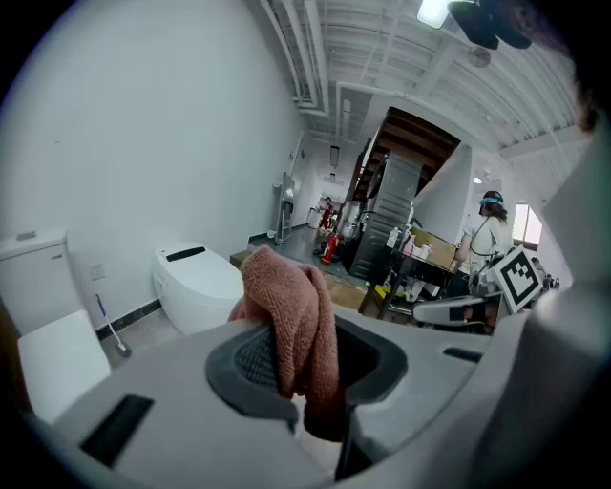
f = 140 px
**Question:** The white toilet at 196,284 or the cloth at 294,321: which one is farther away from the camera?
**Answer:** white toilet

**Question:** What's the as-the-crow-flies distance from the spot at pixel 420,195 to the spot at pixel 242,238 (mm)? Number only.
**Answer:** 3548

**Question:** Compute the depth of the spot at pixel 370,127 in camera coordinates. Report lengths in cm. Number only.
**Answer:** 197.8

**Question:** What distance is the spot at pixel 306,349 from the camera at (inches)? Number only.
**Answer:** 3.1

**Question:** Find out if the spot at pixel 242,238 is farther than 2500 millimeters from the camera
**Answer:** no

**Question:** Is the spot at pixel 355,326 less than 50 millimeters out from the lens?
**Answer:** no

